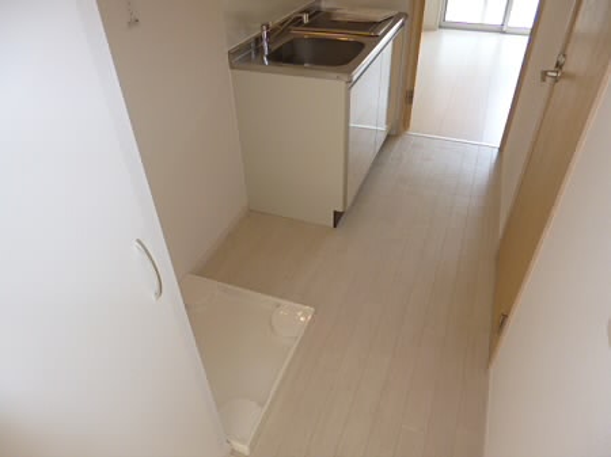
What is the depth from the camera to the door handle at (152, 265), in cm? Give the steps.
Edge pixels: (137, 237), (158, 299)
Physical size across the view ~ 11.6 cm
Size in the image = sqrt((158 - 137)**2 + (299 - 237)**2) = 65 px
Focal length ~ 420 px
Depth = focal length * physical size / size in the image = 420 * 11.6 / 65 = 75.0 cm
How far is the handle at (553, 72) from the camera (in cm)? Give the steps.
Edge pixels: (540, 80), (566, 56)
Physical size across the view ~ 12.7 cm
Size in the image = sqrt((566 - 540)**2 + (80 - 56)**2) = 35 px
Depth = focal length * physical size / size in the image = 420 * 12.7 / 35 = 152.4 cm
